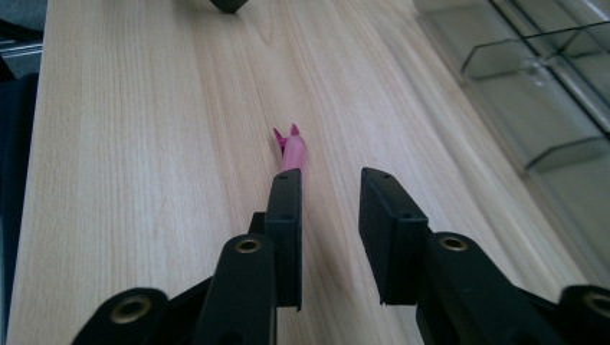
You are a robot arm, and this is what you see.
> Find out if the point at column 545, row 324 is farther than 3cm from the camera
Yes.
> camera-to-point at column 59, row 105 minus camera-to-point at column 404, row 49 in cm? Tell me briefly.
Close to -2.6cm.
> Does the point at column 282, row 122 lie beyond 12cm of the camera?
Yes.
